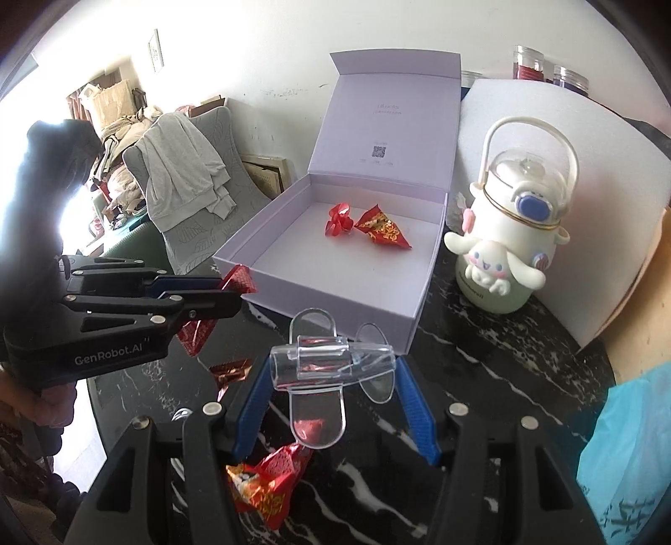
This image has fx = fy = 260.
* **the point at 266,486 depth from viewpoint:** 135 millimetres
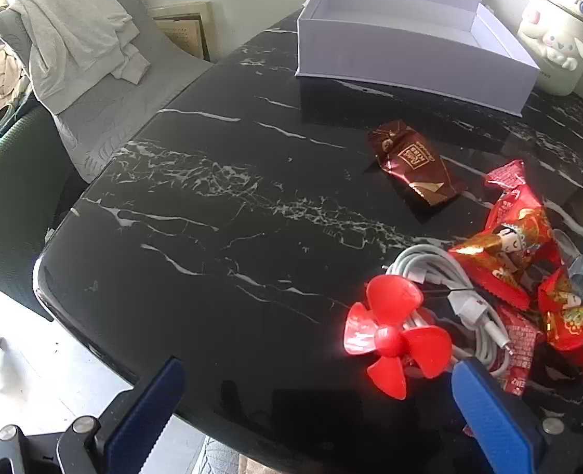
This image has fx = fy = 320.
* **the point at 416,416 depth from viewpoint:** 125 millimetres
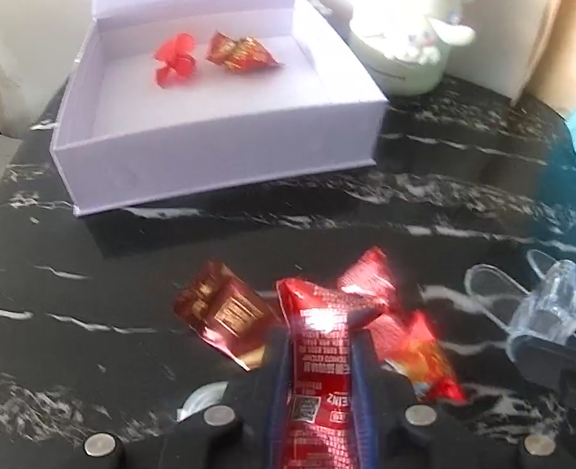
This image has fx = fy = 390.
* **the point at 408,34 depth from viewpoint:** 277 millimetres
